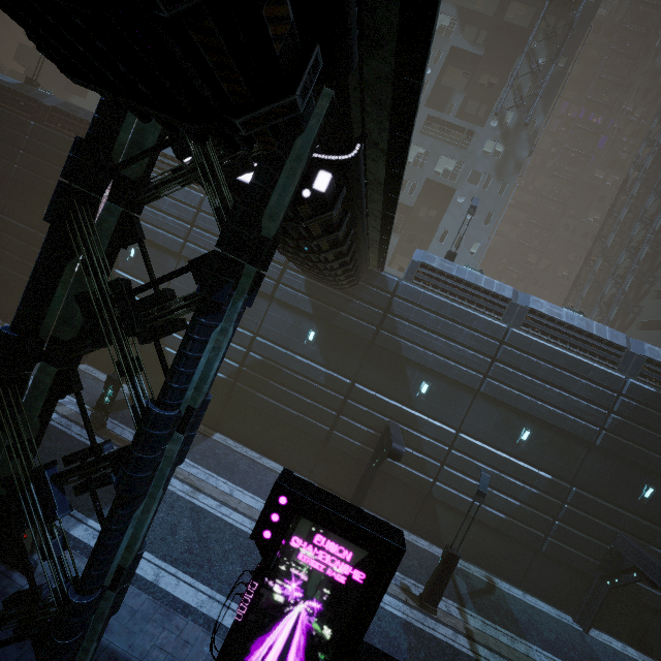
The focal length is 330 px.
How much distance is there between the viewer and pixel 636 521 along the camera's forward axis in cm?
1605

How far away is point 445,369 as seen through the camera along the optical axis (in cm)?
1712

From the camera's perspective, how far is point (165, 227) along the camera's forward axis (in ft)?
62.4

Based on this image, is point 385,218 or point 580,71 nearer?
point 385,218

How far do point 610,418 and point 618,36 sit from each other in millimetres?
69308

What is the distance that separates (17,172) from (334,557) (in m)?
27.7

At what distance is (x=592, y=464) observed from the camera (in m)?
16.5

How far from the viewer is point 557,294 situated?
55250mm

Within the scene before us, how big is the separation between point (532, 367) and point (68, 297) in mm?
18432

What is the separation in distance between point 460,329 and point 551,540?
1141cm

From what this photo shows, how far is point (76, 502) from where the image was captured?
10594 millimetres

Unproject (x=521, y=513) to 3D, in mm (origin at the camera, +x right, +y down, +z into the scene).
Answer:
(9630, 9265, 16703)

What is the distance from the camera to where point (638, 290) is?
31953mm

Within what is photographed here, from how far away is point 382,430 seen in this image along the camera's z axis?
17.5 metres

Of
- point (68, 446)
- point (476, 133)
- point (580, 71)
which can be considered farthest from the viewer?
point (580, 71)

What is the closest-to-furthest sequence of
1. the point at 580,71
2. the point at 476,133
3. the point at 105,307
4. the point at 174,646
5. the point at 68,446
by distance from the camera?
the point at 105,307 → the point at 174,646 → the point at 68,446 → the point at 476,133 → the point at 580,71

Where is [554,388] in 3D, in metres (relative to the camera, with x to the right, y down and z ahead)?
(11.17, 2.92, 16.52)

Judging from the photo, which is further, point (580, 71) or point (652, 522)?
point (580, 71)

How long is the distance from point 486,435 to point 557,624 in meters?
8.80

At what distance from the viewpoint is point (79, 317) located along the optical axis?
18.7ft

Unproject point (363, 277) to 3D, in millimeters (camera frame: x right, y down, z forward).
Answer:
(1736, -2839, 17641)

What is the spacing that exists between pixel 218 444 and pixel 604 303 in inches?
1487

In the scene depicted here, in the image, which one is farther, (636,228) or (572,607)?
(636,228)
